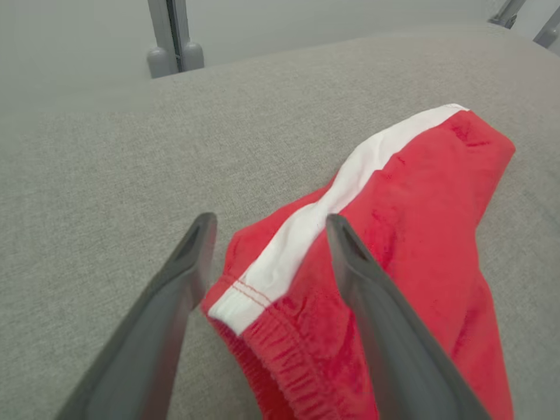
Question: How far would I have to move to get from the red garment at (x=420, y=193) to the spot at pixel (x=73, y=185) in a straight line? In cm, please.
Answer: approximately 23.8 cm

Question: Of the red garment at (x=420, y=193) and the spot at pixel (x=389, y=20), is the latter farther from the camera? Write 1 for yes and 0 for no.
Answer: 1

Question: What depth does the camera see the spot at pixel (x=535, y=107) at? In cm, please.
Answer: approximately 31.3 cm

